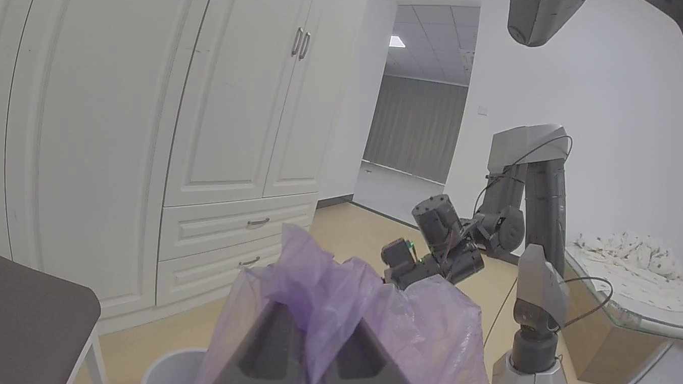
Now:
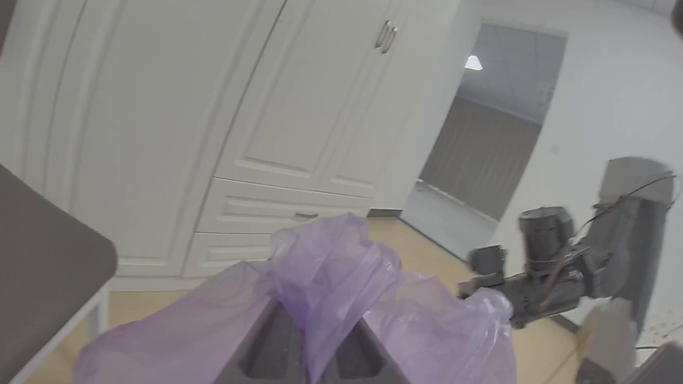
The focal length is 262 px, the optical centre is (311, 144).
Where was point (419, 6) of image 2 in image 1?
[329, 7]
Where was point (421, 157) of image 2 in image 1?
[360, 140]
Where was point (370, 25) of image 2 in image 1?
[283, 34]
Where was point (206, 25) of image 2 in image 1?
[127, 68]
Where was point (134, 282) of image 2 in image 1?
[116, 322]
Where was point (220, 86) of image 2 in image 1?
[151, 122]
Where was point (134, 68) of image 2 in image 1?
[68, 124]
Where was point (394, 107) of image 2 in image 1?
[321, 105]
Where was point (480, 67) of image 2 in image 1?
[402, 45]
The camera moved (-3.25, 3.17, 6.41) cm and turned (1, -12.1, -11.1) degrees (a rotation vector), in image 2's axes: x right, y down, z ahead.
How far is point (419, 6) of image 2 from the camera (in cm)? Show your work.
Match in image 1: (329, 7)
Lens distortion: too large to triangulate
Depth by eye ~ 90.8 cm
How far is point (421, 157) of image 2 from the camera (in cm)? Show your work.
Match in image 1: (360, 140)
Lens distortion: small
Corrected for the turn = (360, 140) rotated by (-1, 12.1, 11.1) degrees = (420, 160)
Disparity in y = 160 - 157 = 3 px, too small to triangulate
Depth by eye ~ 263.9 cm
